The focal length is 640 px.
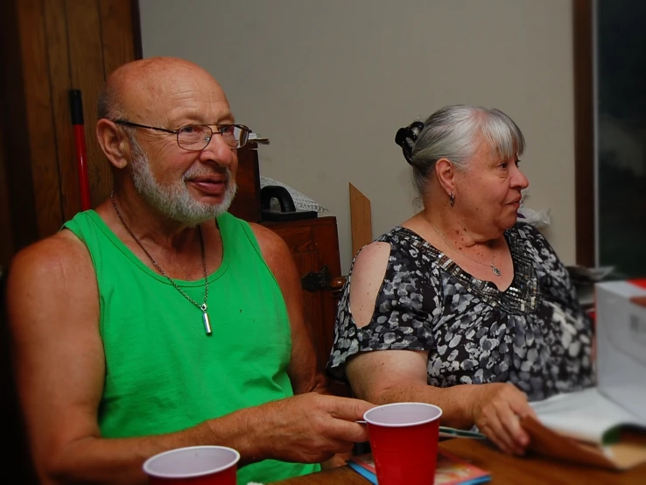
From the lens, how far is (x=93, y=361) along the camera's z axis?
3.30ft

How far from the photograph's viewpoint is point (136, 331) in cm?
108

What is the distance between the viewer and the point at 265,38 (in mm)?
2289

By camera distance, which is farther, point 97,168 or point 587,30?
point 97,168

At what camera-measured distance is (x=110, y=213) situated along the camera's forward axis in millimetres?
1195

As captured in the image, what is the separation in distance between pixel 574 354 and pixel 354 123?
1.36m

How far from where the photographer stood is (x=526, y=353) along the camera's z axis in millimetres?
828

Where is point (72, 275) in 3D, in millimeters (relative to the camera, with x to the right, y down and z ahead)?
(-406, 53, 1035)

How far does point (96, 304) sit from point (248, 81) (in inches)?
57.1

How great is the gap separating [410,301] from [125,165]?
623 millimetres

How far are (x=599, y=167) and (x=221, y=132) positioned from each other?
754 mm

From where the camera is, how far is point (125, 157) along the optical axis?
1.20 m

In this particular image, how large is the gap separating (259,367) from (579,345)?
68 centimetres

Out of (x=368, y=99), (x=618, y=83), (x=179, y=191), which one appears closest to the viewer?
(x=618, y=83)

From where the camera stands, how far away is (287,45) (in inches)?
88.4

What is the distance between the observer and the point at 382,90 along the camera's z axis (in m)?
1.78

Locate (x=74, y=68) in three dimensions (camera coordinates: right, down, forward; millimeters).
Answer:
(-178, -124, 457)

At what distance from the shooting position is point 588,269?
662mm

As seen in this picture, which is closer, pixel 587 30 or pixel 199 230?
pixel 587 30

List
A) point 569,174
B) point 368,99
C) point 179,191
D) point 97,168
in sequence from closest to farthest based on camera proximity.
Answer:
point 569,174
point 97,168
point 179,191
point 368,99

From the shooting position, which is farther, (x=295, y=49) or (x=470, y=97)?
(x=295, y=49)

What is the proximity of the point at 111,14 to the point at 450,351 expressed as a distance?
98 cm

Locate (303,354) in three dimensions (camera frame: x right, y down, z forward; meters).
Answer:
(-0.04, 0.23, 1.34)
